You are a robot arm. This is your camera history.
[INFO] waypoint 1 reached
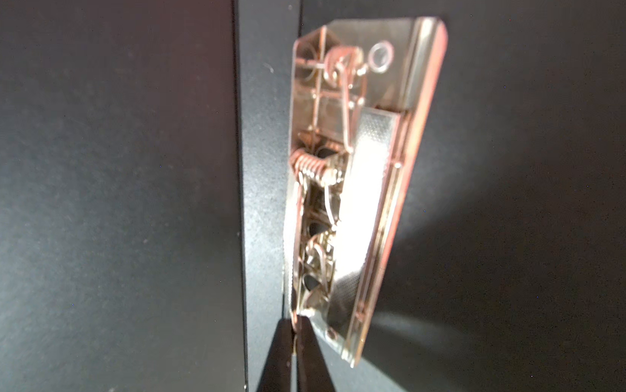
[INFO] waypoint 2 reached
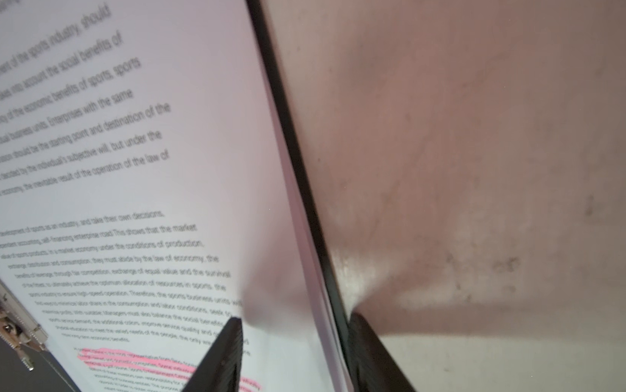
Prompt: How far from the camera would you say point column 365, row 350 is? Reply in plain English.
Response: I'd say 78 mm.

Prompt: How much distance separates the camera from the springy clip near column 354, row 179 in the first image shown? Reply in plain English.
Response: Roughly 73 mm from the viewpoint.

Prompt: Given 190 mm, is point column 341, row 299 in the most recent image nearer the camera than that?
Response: yes

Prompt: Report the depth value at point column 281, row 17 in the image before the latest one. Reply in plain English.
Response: The depth is 70 mm.

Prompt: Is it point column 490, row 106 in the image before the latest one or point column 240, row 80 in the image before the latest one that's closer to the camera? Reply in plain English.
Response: Point column 490, row 106 in the image before the latest one is nearer the lens.

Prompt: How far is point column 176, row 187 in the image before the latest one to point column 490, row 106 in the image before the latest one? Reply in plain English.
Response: Around 85 mm.

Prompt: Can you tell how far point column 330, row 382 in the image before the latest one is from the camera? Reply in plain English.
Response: About 66 mm from the camera.

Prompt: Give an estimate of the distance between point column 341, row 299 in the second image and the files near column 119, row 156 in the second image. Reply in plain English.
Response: 90 mm

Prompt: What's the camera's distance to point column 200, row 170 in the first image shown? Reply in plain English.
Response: Estimated at 83 mm.

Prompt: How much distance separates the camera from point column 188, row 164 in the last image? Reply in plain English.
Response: 78 mm or so.

